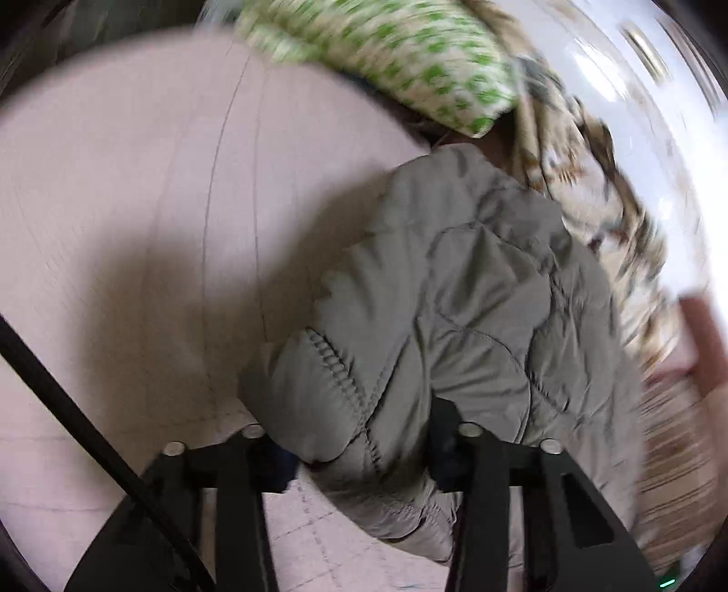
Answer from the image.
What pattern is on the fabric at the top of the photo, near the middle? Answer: It has small green shapes scattered over a whitish background.
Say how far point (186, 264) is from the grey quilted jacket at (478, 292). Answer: about 178 mm
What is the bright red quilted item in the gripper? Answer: The quilted item in the gripper is grey, not red, and looks like a padded jacket.
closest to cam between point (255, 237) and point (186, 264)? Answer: point (186, 264)
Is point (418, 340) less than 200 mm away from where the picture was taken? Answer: yes
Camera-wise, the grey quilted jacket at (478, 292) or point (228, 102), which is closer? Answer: the grey quilted jacket at (478, 292)
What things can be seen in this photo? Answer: Grey quilted garment, black gripper fingers, green-and-white patterned fabric, camouflage-like cloth, pale pinkish surface, striped fabric, shiny white surface
